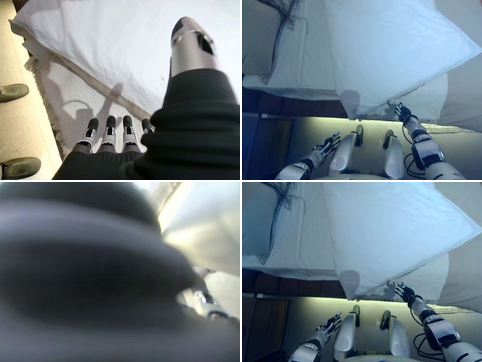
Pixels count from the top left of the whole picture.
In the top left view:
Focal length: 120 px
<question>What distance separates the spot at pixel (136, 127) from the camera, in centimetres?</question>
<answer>23 centimetres</answer>
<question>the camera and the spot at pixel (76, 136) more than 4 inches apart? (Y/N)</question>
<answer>Y</answer>
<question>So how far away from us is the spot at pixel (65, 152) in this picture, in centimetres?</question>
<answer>24 centimetres</answer>
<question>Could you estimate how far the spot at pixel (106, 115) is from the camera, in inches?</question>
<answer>10 inches</answer>
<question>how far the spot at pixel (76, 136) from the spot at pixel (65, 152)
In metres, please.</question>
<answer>0.04 metres</answer>
